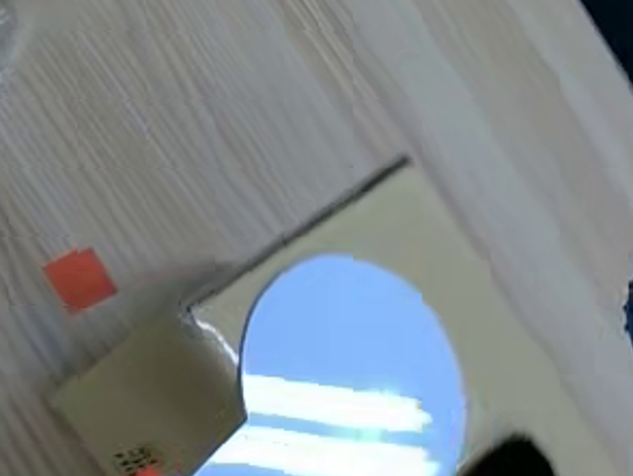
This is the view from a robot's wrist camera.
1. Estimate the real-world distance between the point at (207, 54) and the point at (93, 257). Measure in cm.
10.7 centimetres or so.
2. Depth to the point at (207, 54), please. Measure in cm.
36.2 centimetres from the camera.
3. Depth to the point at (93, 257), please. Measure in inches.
The depth is 12.0 inches.
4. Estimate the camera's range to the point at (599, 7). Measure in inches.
Estimated at 22.2 inches.
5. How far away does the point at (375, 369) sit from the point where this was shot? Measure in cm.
About 21.5 centimetres from the camera.
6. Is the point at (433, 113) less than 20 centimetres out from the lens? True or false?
false
